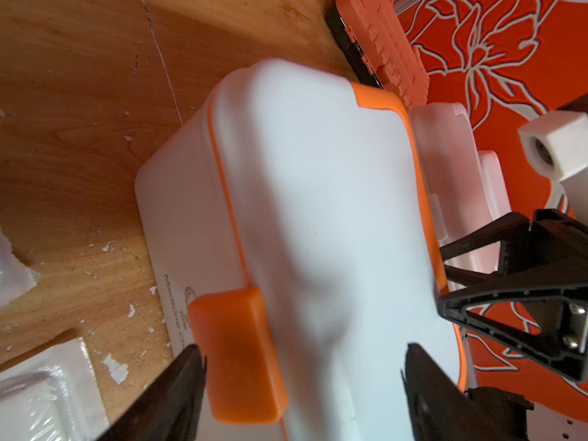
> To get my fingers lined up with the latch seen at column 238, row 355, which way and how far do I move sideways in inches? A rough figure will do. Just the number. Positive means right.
-1
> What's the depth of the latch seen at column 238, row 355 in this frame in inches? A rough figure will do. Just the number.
4
